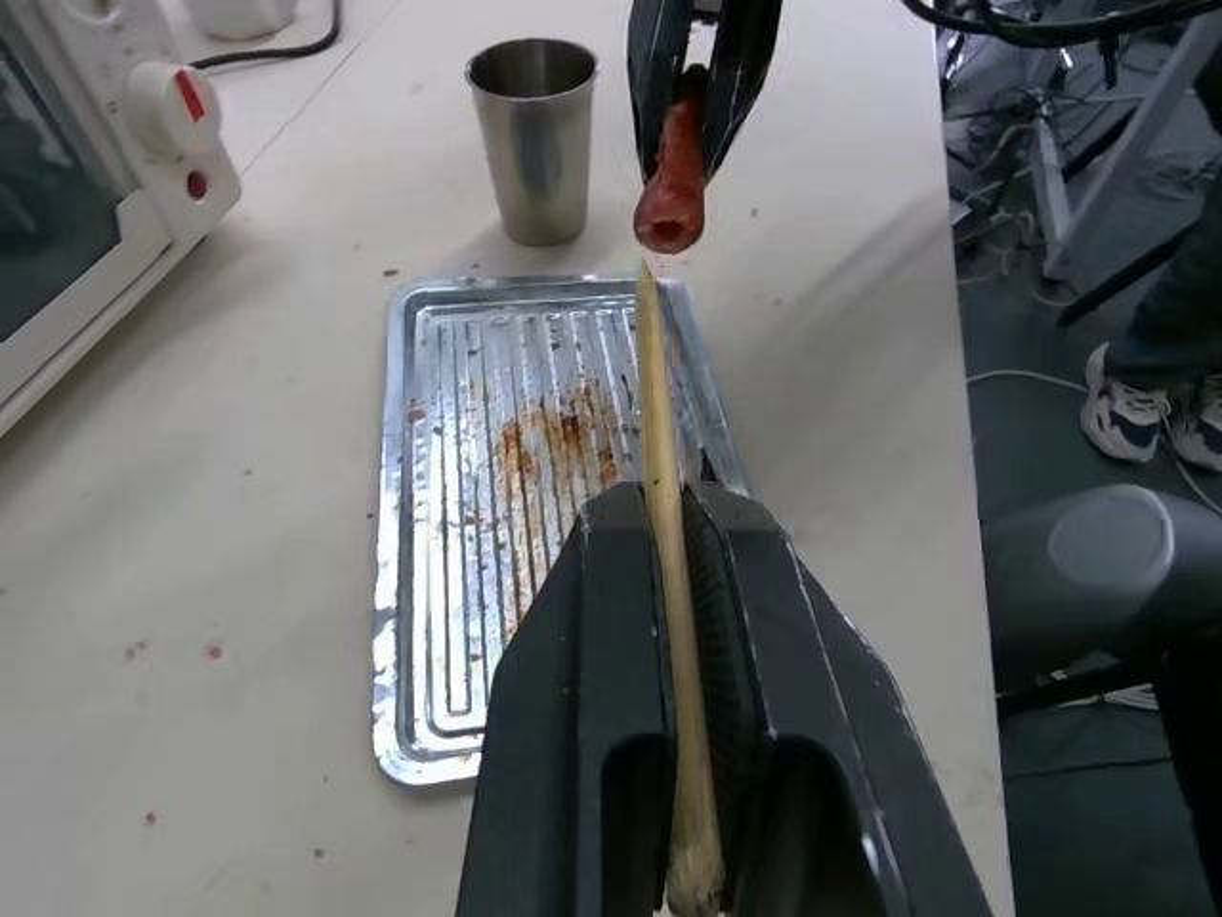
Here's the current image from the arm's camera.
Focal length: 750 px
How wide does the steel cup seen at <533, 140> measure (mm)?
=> about 50 millimetres
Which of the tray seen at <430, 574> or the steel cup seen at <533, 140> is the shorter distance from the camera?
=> the tray
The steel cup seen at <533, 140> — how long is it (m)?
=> about 0.098 metres
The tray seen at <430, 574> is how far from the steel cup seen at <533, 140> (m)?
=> about 0.207 metres
